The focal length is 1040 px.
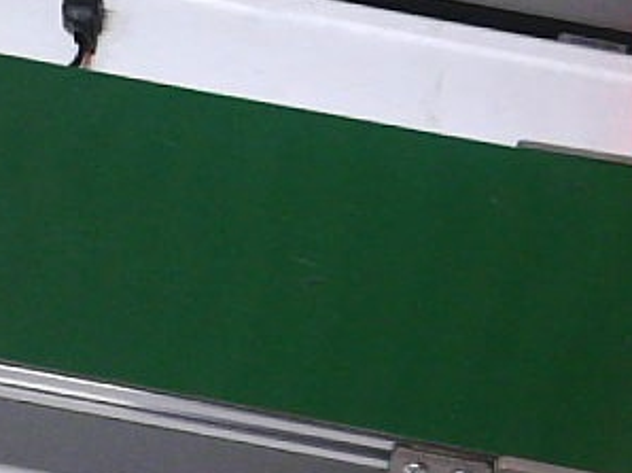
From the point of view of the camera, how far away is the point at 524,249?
399 millimetres

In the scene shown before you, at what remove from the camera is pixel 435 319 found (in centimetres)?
37.4

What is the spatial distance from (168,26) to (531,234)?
0.871 feet

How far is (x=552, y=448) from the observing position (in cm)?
34.2

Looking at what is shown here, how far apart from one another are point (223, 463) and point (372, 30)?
304 mm

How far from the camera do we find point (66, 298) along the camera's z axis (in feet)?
1.199

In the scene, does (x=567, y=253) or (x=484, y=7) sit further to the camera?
(x=484, y=7)

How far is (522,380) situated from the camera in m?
0.359

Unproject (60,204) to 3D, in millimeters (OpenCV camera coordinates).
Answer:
(-96, -12, 393)

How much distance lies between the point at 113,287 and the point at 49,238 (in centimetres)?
3.3

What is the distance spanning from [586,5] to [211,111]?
10.09 inches

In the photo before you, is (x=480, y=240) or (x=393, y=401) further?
(x=480, y=240)

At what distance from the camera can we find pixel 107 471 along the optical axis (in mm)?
388

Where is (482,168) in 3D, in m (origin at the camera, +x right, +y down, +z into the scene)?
(0.067, -0.027, 0.425)

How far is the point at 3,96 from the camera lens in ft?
1.408

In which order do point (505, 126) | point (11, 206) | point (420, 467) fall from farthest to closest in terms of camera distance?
point (505, 126) → point (11, 206) → point (420, 467)

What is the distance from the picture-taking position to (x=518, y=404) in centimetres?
35.2
